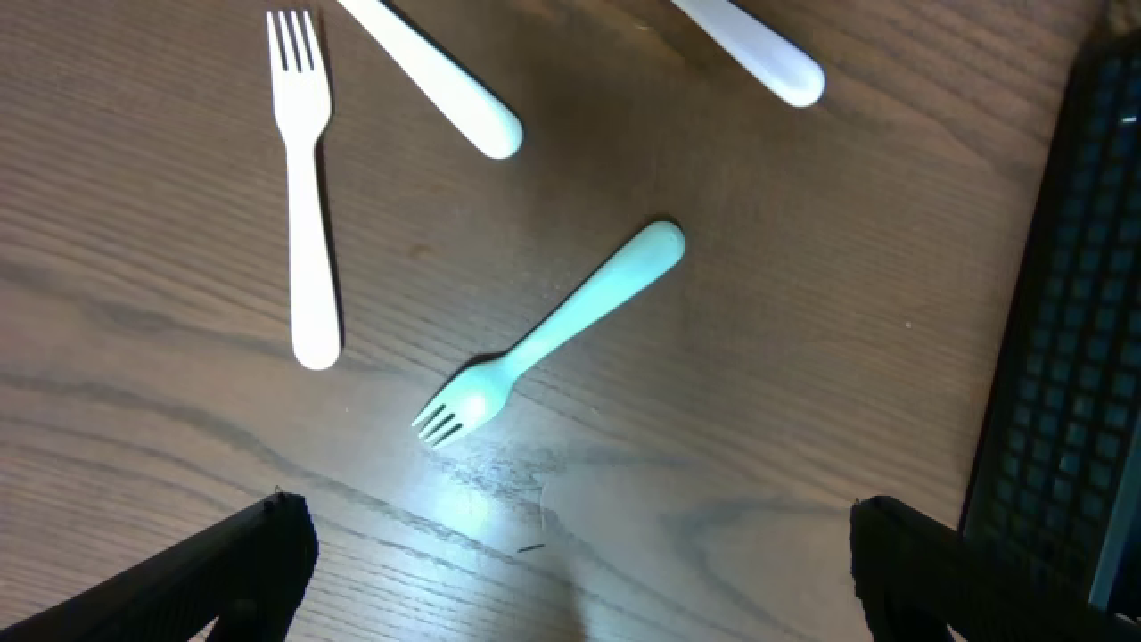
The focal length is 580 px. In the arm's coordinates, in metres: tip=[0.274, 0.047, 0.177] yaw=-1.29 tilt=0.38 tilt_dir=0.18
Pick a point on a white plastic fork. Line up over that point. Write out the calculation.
White plastic fork: pixel (469, 402)
Spot straight below the gripper: (556, 361)
Offset right in the picture ≈ -0.040 m
Offset up in the picture ≈ -0.017 m
Picture right, in the arm's axes = (cos(yaw), sin(yaw)) = (cos(-1.29), sin(-1.29)) = (0.277, -0.961)
Picture up, in the arm's axes = (-sin(yaw), cos(yaw)) = (0.961, 0.277)
Move = offset right * picture right + offset up * picture up = -0.040 * (0.277, -0.961) + (-0.017) * (0.961, 0.277) = (-0.027, 0.034) m
New position = tip + move = (0.274, 0.047) + (-0.027, 0.034) = (0.247, 0.081) m
Length of the move = sqrt((-0.027)^2 + 0.034^2) = 0.043 m
Lined up already (within 0.02 m)? 0.043 >= 0.02, so no
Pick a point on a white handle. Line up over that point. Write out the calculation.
White handle: pixel (482, 116)
Spot straight below the gripper: (556, 361)
Offset right in the picture ≈ -0.035 m
Offset up in the picture ≈ 0.115 m
Picture right, in the arm's axes = (cos(yaw), sin(yaw)) = (cos(-1.29), sin(-1.29)) = (0.277, -0.961)
Picture up, in the arm's axes = (-sin(yaw), cos(yaw)) = (0.961, 0.277)
Move = offset right * picture right + offset up * picture up = -0.035 * (0.277, -0.961) + 0.115 * (0.961, 0.277) = (0.101, 0.065) m
New position = tip + move = (0.274, 0.047) + (0.101, 0.065) = (0.375, 0.112) m
Length of the move = sqrt(0.101^2 + 0.065^2) = 0.120 m
Lined up already (within 0.02 m)? 0.120 >= 0.02, so no
